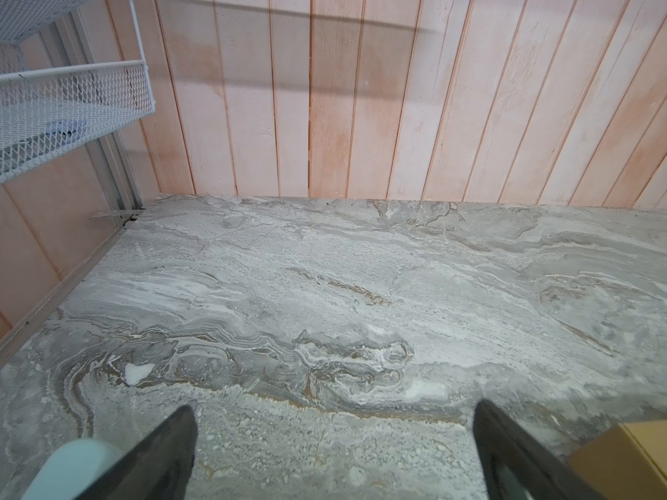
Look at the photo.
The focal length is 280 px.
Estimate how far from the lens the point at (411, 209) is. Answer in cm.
46.0 cm.
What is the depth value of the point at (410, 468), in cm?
17.8 cm.
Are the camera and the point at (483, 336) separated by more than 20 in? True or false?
False.
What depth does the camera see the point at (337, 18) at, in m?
0.360 m.
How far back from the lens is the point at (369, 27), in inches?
14.4 in.
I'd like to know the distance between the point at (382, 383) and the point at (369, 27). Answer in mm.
397 mm.
